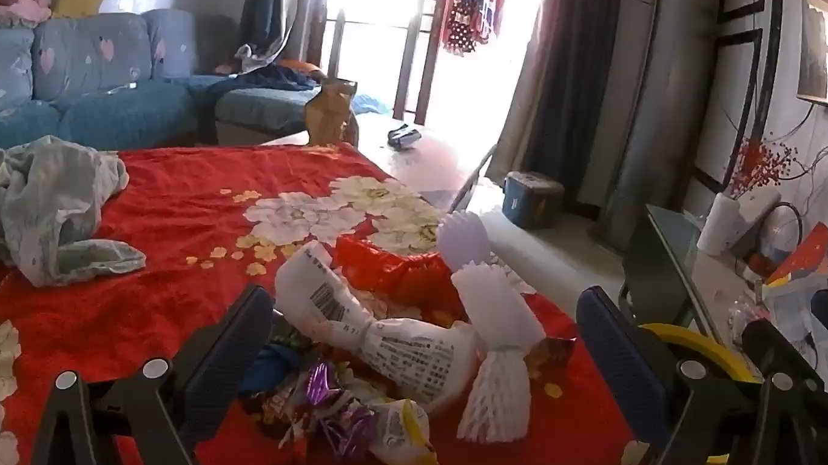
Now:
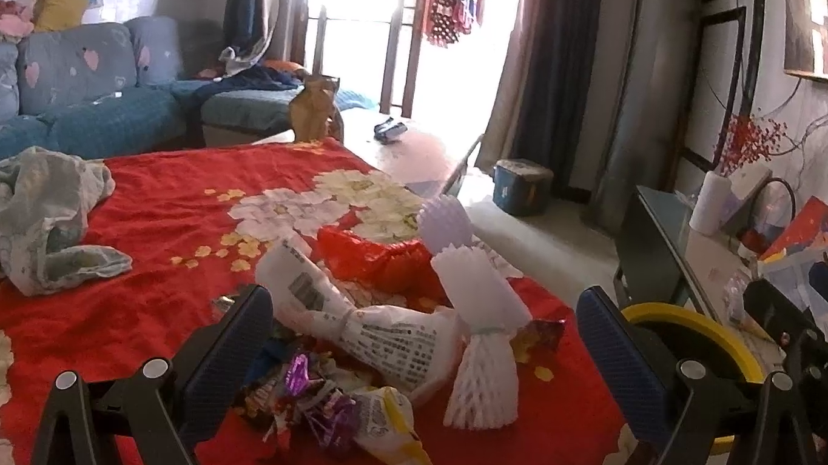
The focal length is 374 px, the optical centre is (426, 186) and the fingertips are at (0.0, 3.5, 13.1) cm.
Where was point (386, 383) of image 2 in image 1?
[404, 395]
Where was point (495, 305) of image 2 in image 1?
[512, 323]
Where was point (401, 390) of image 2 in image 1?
[419, 402]
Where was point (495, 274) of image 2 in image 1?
[512, 292]
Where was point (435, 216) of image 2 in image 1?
[454, 231]
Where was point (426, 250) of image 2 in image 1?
[443, 264]
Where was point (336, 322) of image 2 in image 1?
[356, 333]
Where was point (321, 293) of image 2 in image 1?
[342, 303]
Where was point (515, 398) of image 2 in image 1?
[526, 414]
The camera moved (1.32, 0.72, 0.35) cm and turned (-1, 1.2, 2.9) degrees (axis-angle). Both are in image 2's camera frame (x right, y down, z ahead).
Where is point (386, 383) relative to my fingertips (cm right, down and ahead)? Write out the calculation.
Same point in image 1: (404, 395)
Lens distortion: too large to triangulate
Depth: about 24.3 cm
Right of the camera: about -2.9 cm
Down from the camera: about 14.3 cm
From the fingertips = (right, down, depth) - fingertips = (-2.9, 14.3, 24.3) - (0.0, 3.5, 13.1) = (-2.9, 10.8, 11.2) cm
Between the fingers? no
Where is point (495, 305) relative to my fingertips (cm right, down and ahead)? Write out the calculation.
Same point in image 1: (512, 323)
Lens distortion: too large to triangulate
Depth: about 26.7 cm
Right of the camera: about 5.2 cm
Down from the camera: about 8.9 cm
From the fingertips = (right, down, depth) - fingertips = (5.2, 8.9, 26.7) - (0.0, 3.5, 13.1) = (5.2, 5.4, 13.6) cm
Between the fingers? no
